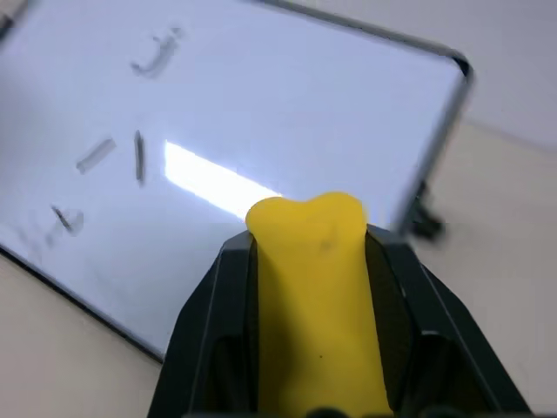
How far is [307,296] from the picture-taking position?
0.088 meters

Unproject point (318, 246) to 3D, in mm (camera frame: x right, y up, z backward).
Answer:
(12, -10, -93)

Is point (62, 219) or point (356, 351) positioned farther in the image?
point (62, 219)

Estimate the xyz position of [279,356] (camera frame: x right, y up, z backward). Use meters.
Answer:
(0.001, -0.036, -0.084)

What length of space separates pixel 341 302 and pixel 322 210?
1.03 inches

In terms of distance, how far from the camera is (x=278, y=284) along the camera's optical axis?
90 mm

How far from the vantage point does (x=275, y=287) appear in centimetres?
9.0

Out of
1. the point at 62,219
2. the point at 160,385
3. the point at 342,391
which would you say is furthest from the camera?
the point at 62,219

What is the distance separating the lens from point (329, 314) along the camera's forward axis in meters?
0.086

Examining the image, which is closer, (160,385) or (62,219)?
(160,385)

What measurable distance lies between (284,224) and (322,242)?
0.039ft

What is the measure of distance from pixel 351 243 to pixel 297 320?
0.99 inches

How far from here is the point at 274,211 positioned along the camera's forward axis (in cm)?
10.0

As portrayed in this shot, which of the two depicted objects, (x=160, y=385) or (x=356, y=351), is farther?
(x=356, y=351)

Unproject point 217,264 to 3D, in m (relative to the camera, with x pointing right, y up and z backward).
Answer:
(-0.013, -0.013, -0.079)

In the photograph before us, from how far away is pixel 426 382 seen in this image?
0.065 meters

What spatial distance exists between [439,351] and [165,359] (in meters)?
0.049

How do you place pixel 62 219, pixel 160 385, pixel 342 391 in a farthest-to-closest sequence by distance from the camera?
pixel 62 219 > pixel 342 391 > pixel 160 385

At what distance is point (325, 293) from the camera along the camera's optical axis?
88 millimetres

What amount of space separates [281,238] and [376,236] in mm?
25

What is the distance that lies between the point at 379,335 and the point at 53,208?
0.157m

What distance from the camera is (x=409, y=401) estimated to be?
2.61 inches

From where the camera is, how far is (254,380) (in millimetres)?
65
